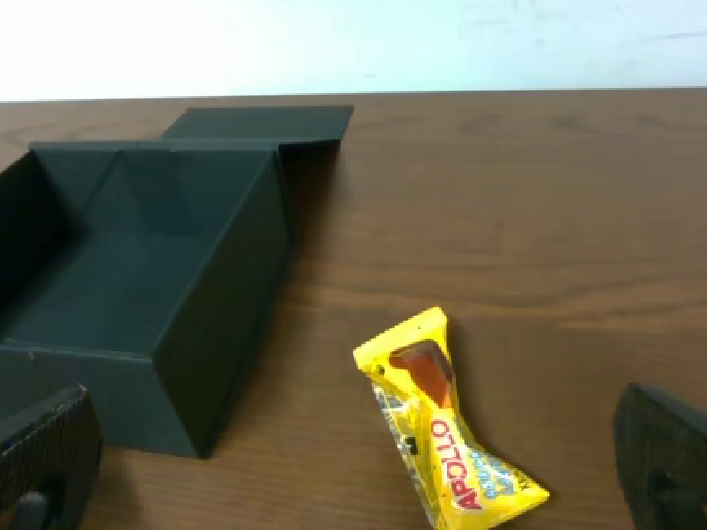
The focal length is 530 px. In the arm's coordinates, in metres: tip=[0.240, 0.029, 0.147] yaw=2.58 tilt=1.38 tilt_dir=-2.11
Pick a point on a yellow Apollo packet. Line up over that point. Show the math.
Yellow Apollo packet: at (443, 431)
Going straight down, the gripper lands: below the image
Error right in the image ≈ 0.027 m
Error up in the image ≈ 0.079 m
Image right, in the arm's axes = (cos(yaw), sin(yaw)) = (cos(2.58), sin(2.58)) = (-0.846, 0.533)
Image up, in the arm's axes = (-sin(yaw), cos(yaw)) = (-0.533, -0.846)
Move = error right * image right + error up * image up = 0.027 * (-0.846, 0.533) + 0.079 * (-0.533, -0.846) = (-0.065, -0.052) m
New position = tip + move = (0.240, 0.029) + (-0.065, -0.052) = (0.175, -0.023) m
Length of the move = sqrt((-0.065)^2 + (-0.052)^2) = 0.083 m
Lined up before the move (within 0.02 m)? 0.083 >= 0.02, so no
